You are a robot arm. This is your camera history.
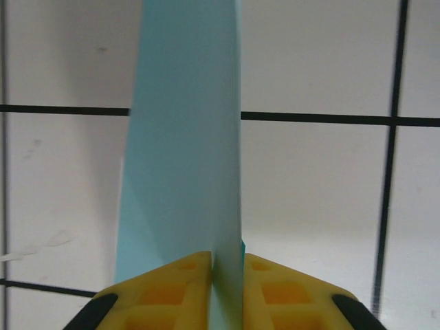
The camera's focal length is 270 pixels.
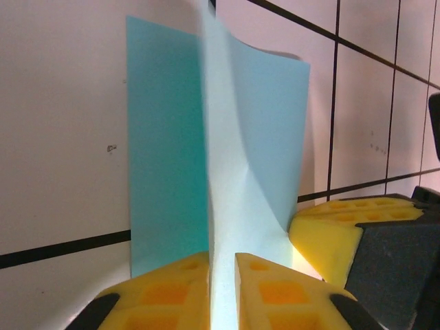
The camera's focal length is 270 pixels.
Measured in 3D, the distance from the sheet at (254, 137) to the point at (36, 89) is 0.09 metres.
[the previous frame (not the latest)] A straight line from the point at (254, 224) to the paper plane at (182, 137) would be 0.05 metres long.
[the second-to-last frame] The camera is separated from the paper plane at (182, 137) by 0.13 metres.
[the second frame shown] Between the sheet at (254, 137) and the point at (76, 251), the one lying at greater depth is the sheet at (254, 137).
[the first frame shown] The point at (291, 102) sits 0.13 metres from the camera.
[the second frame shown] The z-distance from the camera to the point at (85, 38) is 0.08 metres.
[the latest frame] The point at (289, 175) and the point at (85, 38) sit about 0.12 metres from each other.
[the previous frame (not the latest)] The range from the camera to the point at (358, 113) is 0.12 metres.
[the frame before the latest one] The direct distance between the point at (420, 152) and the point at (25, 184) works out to 0.20 metres.
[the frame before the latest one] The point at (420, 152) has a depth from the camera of 0.12 metres.
